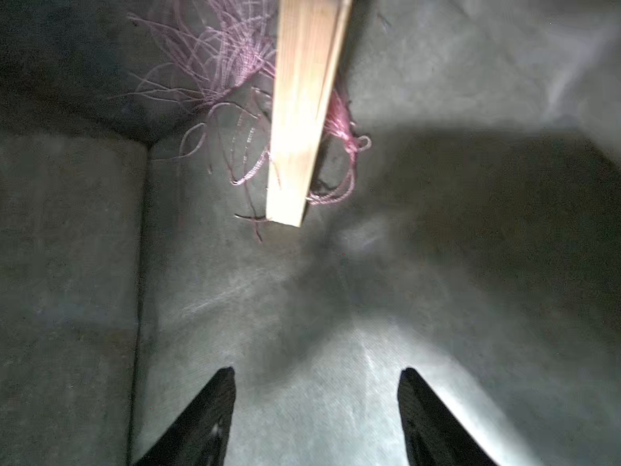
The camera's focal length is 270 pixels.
Prompt: How far ahead, along the approach direction, is the folding fan located at <302, 111> from the gripper fingers? Tell me briefly.
Response: 8.4 cm more.

Prompt: Report the horizontal and vertical correction that brings the gripper in line with the folding fan located at <302, 111>. Tell me briefly.
Response: Just 0.9 cm to the left and 7.9 cm up.

